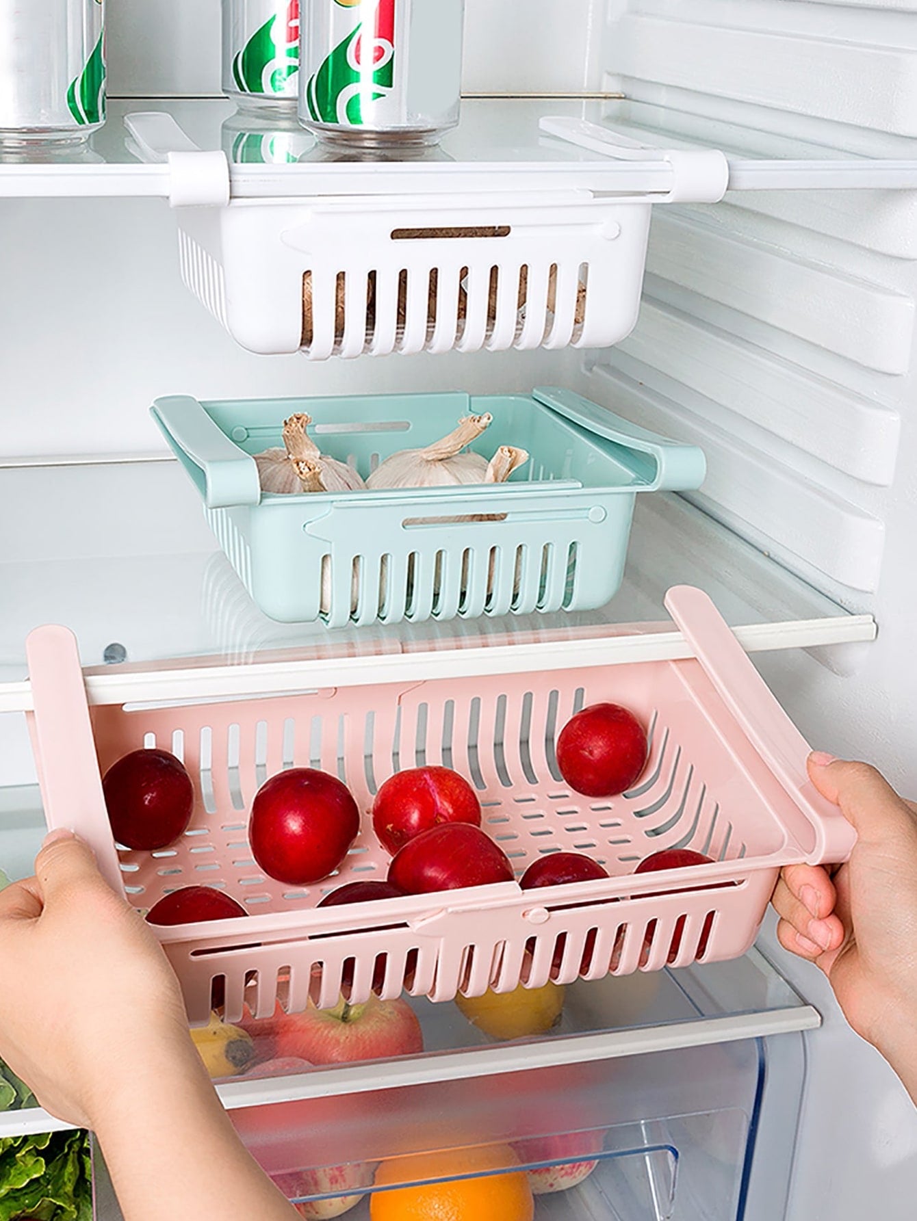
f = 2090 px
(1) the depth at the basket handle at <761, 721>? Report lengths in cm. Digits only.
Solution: 82.6
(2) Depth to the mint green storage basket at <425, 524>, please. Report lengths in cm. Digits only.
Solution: 83.9
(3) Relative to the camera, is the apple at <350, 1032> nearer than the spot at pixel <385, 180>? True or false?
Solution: False.
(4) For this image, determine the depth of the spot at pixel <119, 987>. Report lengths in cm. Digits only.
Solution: 66.4
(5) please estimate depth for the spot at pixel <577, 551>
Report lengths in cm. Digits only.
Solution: 85.4
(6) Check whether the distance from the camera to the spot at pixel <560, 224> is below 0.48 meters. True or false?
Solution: False.
